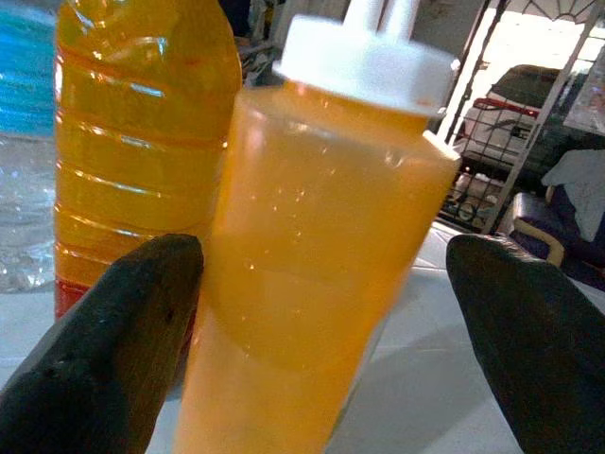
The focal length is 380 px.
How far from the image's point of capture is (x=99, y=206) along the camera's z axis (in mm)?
127

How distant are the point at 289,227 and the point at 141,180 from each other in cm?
6.7

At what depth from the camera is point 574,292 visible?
66 millimetres

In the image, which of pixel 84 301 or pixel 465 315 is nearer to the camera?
pixel 84 301

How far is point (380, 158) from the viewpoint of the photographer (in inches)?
2.69

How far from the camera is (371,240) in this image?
0.076 meters

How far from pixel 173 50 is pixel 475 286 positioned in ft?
0.323

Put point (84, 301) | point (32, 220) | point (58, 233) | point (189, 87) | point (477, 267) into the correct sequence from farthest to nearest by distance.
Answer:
point (32, 220)
point (58, 233)
point (189, 87)
point (477, 267)
point (84, 301)

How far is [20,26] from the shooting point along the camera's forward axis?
14.9 cm

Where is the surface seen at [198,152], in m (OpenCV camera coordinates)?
(-0.032, -0.022, 0.119)

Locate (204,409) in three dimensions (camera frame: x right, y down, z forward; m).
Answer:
(-0.027, 0.052, 0.107)

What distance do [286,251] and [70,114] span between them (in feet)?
0.286

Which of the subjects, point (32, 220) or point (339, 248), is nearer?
point (339, 248)

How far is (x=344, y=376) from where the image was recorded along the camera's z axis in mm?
99

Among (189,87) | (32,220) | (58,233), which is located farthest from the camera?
(32,220)

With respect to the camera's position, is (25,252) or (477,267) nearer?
(477,267)

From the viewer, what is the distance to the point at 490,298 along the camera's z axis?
78 mm

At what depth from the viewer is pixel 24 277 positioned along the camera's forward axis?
205mm

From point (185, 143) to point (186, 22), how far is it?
0.109 ft

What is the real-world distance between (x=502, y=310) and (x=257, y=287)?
0.050m

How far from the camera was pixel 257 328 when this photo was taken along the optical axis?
0.088 m

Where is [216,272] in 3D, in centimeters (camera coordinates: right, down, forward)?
(-2.0, 1.2, 9.0)

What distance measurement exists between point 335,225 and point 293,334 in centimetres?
2.9
